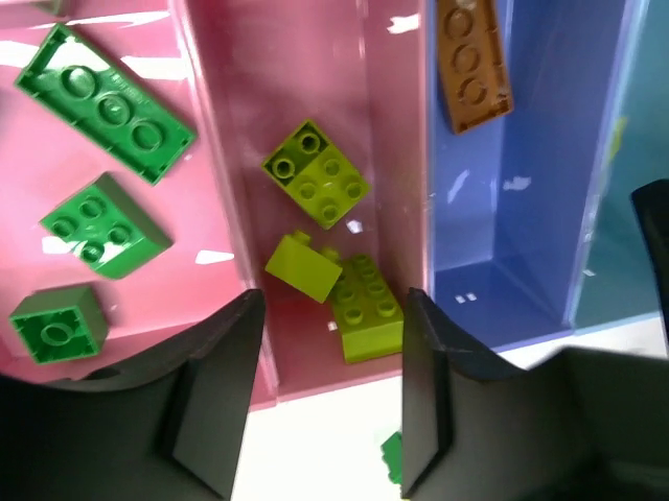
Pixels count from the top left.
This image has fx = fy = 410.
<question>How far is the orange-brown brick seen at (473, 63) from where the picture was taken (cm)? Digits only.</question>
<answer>19.4</answer>
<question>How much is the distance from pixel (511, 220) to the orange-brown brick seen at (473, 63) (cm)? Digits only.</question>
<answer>8.8</answer>
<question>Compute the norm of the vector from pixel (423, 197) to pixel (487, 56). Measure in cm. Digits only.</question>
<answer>9.0</answer>
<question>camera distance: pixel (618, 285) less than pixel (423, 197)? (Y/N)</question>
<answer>N</answer>
